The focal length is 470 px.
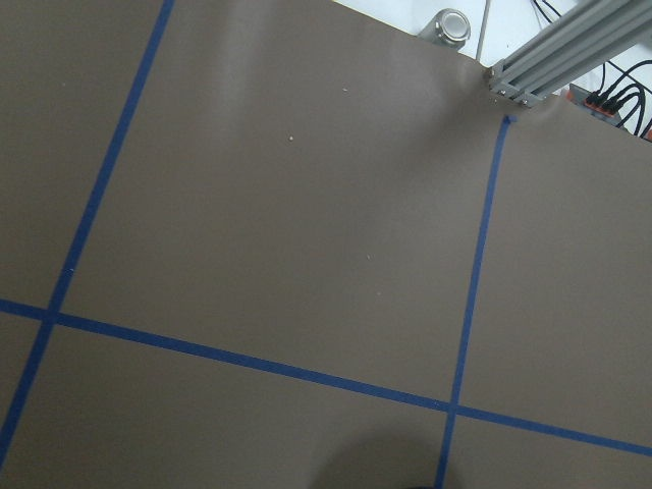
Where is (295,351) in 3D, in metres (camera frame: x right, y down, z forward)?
(-0.030, 0.104, 0.465)

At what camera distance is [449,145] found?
0.546m

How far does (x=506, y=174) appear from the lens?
56.4 cm

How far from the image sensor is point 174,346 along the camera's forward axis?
0.432 m

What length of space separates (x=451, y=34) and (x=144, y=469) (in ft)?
2.039

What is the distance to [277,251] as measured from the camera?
1.546 ft

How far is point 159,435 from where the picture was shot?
1.376 ft

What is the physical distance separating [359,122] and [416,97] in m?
0.080

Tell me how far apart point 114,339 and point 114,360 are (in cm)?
1.8

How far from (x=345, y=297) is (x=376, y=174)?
0.138 meters

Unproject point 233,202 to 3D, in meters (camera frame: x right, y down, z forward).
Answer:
(-0.090, -0.043, 0.464)

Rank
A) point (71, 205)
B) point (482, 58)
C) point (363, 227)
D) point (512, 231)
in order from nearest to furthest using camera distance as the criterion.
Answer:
1. point (71, 205)
2. point (363, 227)
3. point (512, 231)
4. point (482, 58)

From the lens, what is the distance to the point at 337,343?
18.84 inches

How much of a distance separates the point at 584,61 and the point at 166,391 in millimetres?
533

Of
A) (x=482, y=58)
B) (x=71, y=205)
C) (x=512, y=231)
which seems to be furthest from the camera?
(x=482, y=58)

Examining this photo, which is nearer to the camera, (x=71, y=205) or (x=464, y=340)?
(x=71, y=205)

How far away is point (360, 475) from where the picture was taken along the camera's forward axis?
18.46 inches

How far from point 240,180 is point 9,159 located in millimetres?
200

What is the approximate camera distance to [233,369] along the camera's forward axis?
44.6 cm

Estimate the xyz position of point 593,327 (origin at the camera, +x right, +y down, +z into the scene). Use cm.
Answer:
(32.6, 9.9, 57.5)

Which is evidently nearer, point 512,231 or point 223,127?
point 223,127

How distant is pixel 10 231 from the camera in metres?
0.404

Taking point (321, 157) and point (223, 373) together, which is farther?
point (321, 157)
